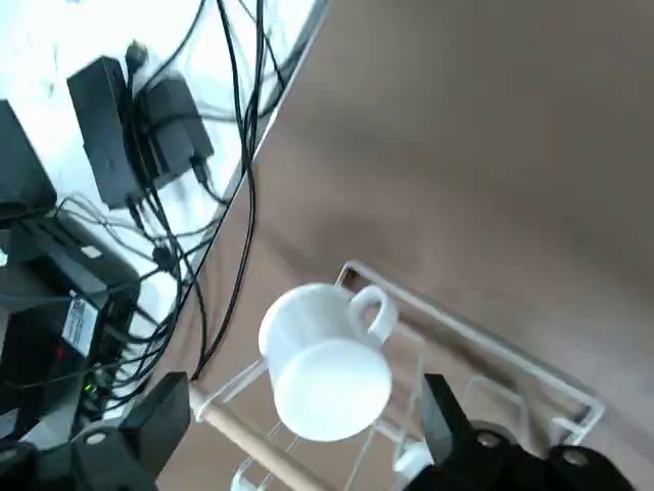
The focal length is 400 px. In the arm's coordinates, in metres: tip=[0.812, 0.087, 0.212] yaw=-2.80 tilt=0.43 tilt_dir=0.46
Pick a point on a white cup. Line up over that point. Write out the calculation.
White cup: at (325, 360)
Spot straight below the gripper: (391, 301)
Offset right in the image: about -0.016 m
Offset up in the image: about -0.017 m
Image right, in the arm's axes = (cos(yaw), sin(yaw)) = (cos(-2.80), sin(-2.80)) = (-0.942, -0.335)
Image up, in the arm's axes = (-sin(yaw), cos(yaw)) = (0.335, -0.942)
Move = offset right * image right + offset up * image up = -0.016 * (-0.942, -0.335) + (-0.017) * (0.335, -0.942) = (0.009, 0.021) m
New position = tip + move = (0.812, 0.087) + (0.009, 0.021) = (0.821, 0.108) m
Distance to move = sqrt(0.009^2 + 0.021^2) = 0.023 m
Lined up before the move (within 0.02 m)? 0.023 >= 0.02, so no
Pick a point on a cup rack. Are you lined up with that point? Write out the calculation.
Cup rack: at (460, 349)
Spot straight below the gripper: (391, 301)
Offset right in the image: about 0.033 m
Offset up in the image: about -0.068 m
Image right, in the arm's axes = (cos(yaw), sin(yaw)) = (cos(-2.80), sin(-2.80)) = (-0.942, -0.335)
Image up, in the arm's axes = (-sin(yaw), cos(yaw)) = (0.335, -0.942)
Move = offset right * image right + offset up * image up = 0.033 * (-0.942, -0.335) + (-0.068) * (0.335, -0.942) = (-0.054, 0.053) m
New position = tip + move = (0.812, 0.087) + (-0.054, 0.053) = (0.758, 0.140) m
Distance to move = sqrt((-0.054)^2 + 0.053^2) = 0.076 m
Lined up (within 0.02 m)? 0.076 >= 0.02, so no
